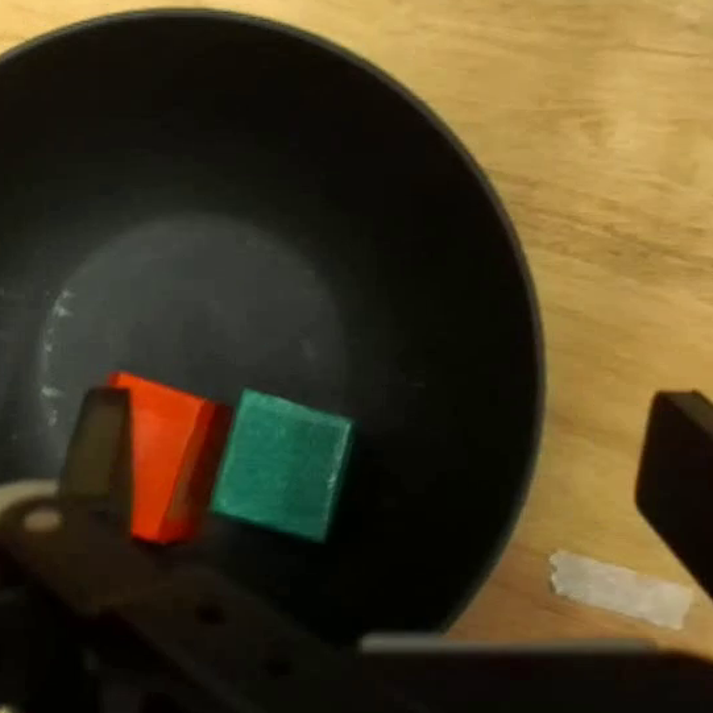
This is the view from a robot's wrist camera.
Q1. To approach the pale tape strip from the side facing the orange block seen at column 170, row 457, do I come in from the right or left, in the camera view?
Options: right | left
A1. left

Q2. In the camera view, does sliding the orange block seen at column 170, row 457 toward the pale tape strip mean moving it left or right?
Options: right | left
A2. right

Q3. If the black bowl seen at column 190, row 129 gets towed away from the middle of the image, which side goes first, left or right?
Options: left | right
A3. left

